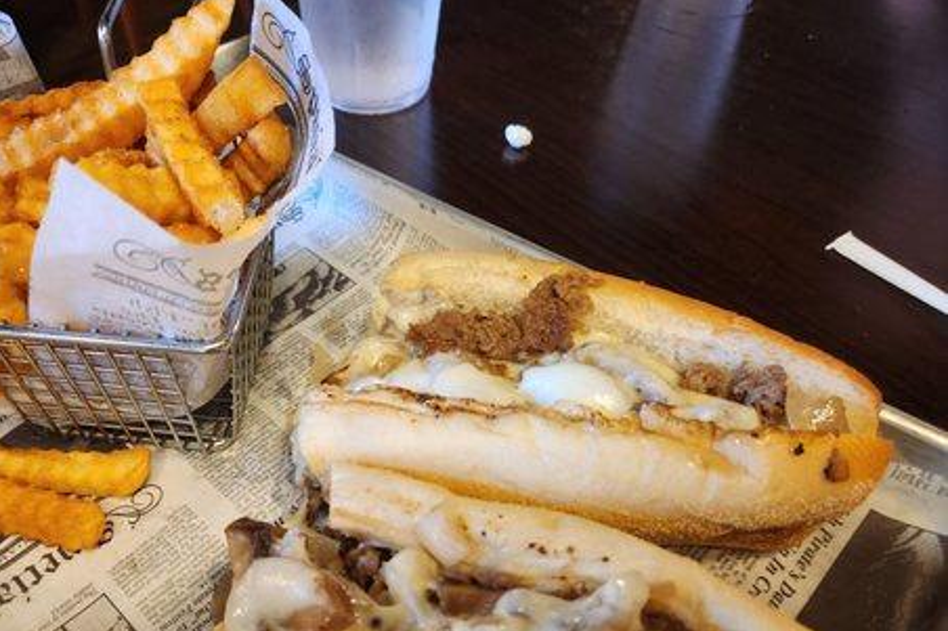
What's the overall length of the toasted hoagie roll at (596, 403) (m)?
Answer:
0.138m
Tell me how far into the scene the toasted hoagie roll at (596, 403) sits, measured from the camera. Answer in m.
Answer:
0.326m
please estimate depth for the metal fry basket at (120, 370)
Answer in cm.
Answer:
34.4cm
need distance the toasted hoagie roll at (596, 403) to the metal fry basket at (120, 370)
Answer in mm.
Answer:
125mm
